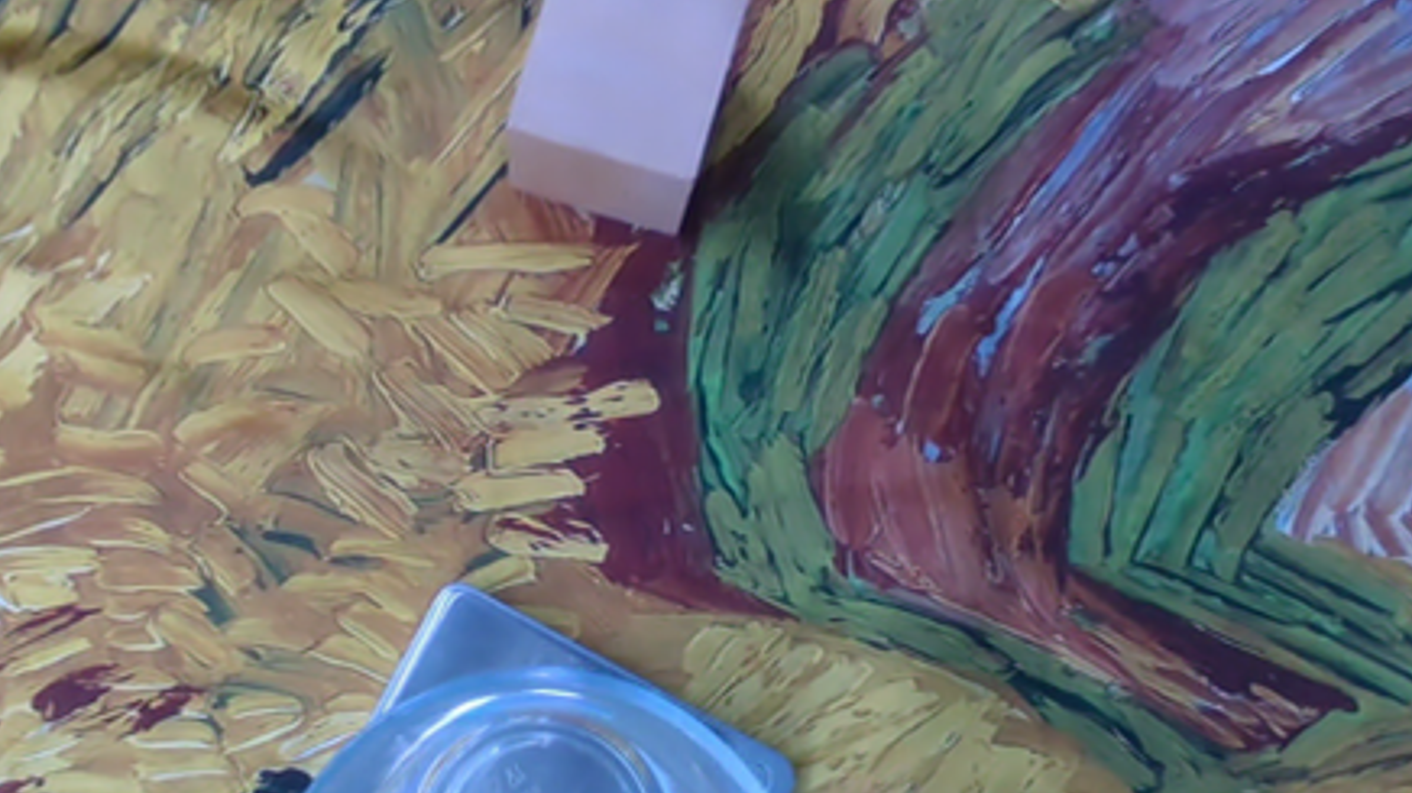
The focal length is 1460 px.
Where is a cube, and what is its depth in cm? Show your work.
Pixel: (636, 27)
Edges: (528, 61), (714, 115)
Size in pixels = sqrt((714 - 528)^2 + (115 - 61)^2) = 194 px
Real size: about 5.7 cm
Distance = focal length * real size / size in pixels = 1460 * 5.7 / 194 = 42.9 cm
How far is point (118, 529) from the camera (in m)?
0.480
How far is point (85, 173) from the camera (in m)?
0.490
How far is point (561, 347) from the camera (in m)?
0.484
